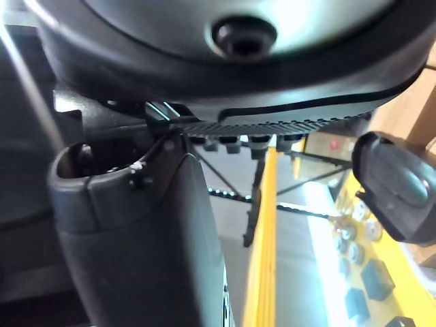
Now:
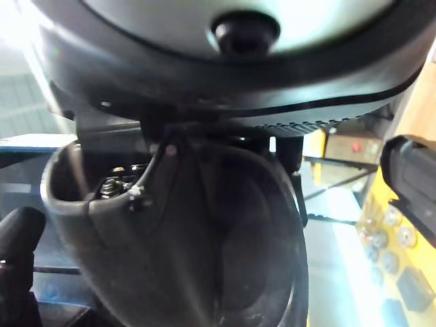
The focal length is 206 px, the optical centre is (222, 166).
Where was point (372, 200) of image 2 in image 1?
[344, 195]
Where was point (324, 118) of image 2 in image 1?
on the gripper
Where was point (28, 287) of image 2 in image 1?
out of view
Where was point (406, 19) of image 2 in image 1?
on the gripper
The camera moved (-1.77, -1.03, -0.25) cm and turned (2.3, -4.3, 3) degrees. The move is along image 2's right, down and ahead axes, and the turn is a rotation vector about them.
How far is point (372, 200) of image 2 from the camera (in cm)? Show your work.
Match in image 1: (344, 195)
Lens distortion: small
With the camera's turn undone = (344, 195) rotated by (-2.3, 4.3, -3) degrees = (368, 198)
Disparity in x = 368 - 372 = -4 px, too small to triangulate
Estimated depth ≈ 102.8 cm
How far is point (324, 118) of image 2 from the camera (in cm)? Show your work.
Match in image 1: it moves with the camera, so can't triangulate
Estimated depth ≈ 7.2 cm
